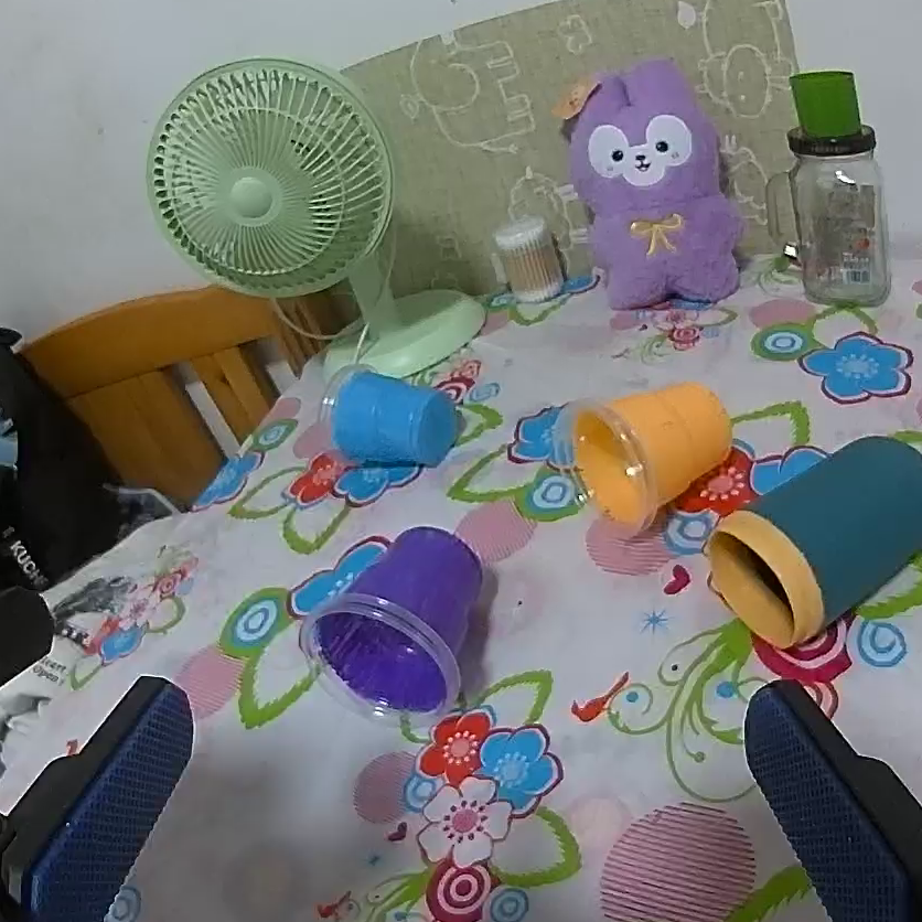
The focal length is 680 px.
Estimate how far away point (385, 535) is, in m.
0.444
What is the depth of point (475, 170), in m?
0.643
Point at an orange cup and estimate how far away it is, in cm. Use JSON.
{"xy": [649, 443], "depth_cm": 33.0}
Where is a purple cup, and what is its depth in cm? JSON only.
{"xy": [396, 620], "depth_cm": 27.8}
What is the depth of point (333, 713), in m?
0.337
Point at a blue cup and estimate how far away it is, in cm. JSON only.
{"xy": [390, 415], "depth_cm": 46.7}
